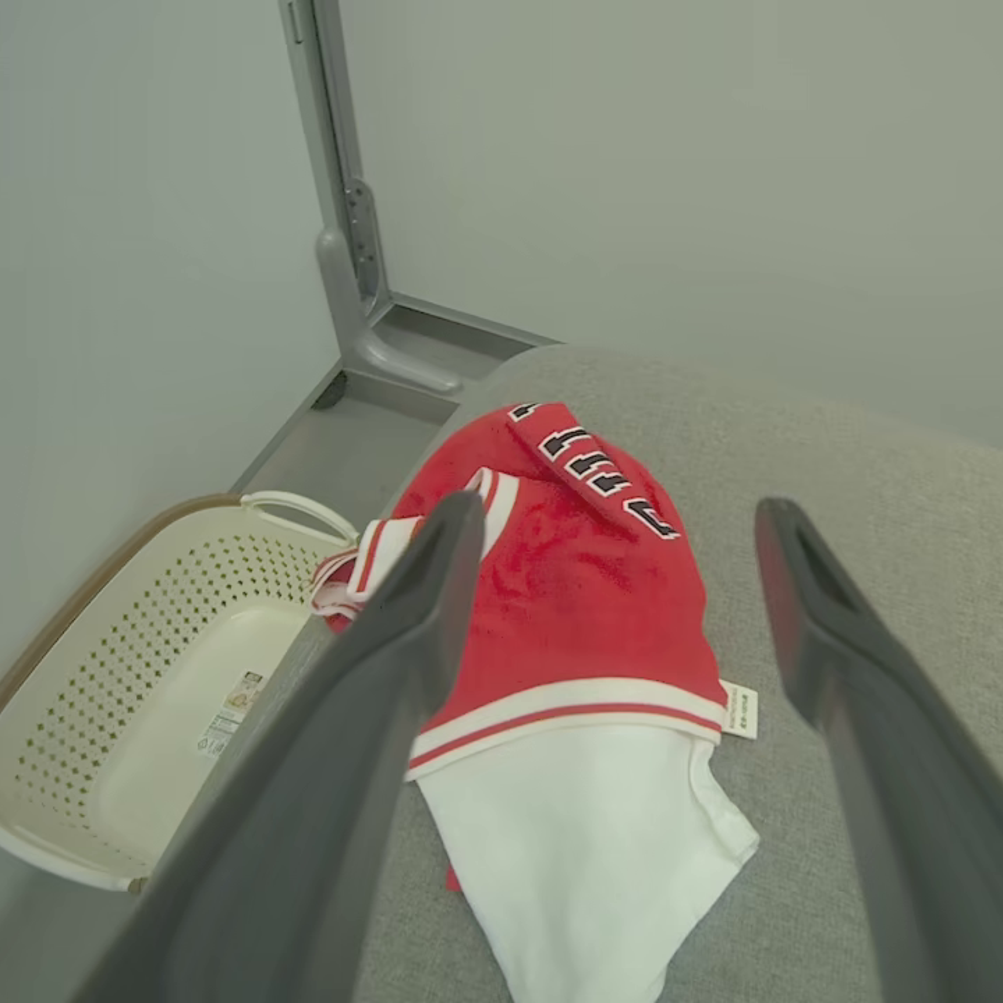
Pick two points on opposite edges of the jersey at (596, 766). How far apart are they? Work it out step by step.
Actual size ≈ 25.0 cm
Opposite edges: (440, 443), (682, 942)
Apparent size = sqrt((682 - 440)^2 + (942 - 443)^2) = 555 px
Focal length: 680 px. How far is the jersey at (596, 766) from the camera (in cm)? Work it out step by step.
Distance = focal length * actual size / apparent size = 680 * 25.0 / 555 = 30.6 cm
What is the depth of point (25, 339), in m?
0.448
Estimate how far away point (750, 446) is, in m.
0.440
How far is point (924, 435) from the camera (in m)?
0.476
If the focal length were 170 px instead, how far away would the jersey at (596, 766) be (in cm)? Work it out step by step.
Distance = focal length * actual size / apparent size = 170 * 25.0 / 555 = 7.7 cm
